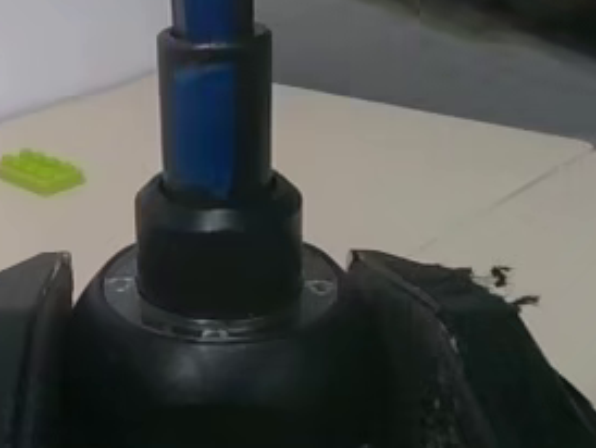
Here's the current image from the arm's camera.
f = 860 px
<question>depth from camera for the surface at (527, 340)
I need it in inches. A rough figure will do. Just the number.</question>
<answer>3</answer>
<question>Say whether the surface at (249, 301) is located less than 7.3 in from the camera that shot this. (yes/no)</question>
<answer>yes</answer>
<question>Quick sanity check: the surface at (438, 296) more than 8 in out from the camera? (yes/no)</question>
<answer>no</answer>
